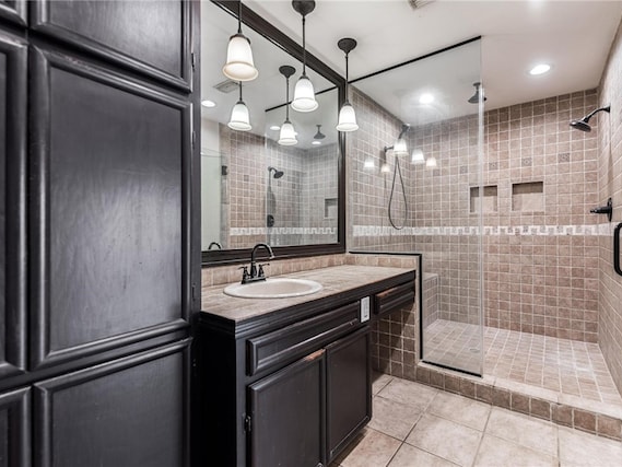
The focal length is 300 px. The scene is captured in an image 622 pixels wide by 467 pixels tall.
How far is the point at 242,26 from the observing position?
1.87 metres

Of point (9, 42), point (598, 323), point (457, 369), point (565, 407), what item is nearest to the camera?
point (9, 42)

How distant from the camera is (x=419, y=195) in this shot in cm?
283

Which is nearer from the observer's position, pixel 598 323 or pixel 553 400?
pixel 553 400

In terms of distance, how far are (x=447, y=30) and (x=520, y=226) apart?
225cm

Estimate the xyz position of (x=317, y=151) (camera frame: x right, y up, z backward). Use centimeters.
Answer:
(6, 68, -251)

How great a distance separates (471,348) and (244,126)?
2.33 meters

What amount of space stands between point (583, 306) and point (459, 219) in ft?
5.77

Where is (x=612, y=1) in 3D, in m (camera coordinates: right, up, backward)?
(1.83, 1.40, -1.76)

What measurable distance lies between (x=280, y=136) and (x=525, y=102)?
2.84 meters

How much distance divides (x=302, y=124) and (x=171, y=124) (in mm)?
1490

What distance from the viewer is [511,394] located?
194 cm

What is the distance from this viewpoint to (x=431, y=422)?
1.84m

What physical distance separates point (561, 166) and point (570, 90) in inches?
29.3

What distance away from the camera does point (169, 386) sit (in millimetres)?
982

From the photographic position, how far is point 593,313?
288 cm

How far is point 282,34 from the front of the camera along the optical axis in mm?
2134

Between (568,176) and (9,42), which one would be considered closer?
(9,42)

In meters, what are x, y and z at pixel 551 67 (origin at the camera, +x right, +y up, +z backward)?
(2.07, 1.43, -2.51)

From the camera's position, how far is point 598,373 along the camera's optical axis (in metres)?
2.21

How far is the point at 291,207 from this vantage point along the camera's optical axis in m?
2.28

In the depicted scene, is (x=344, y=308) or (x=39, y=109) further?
(x=344, y=308)

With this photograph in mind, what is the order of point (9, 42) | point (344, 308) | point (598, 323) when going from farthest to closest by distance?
point (598, 323)
point (344, 308)
point (9, 42)
